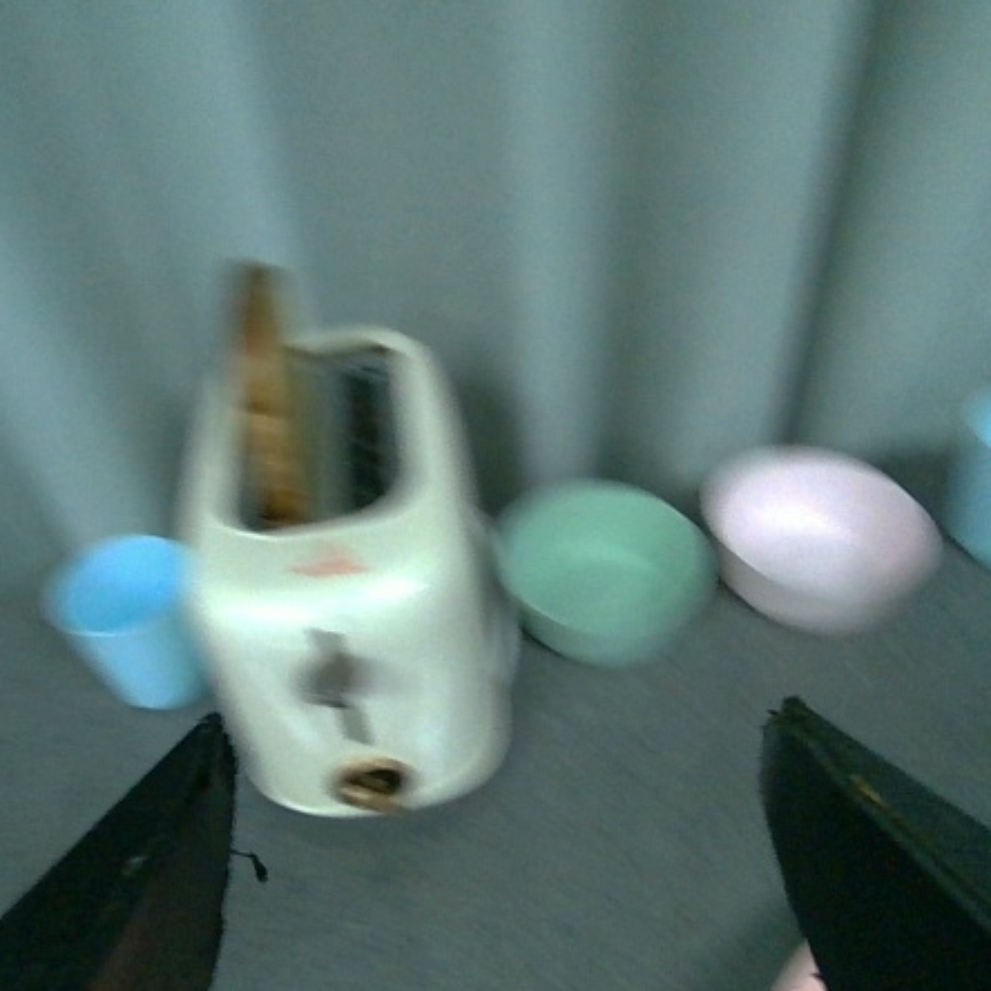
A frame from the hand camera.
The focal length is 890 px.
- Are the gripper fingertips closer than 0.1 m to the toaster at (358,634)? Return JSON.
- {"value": false}
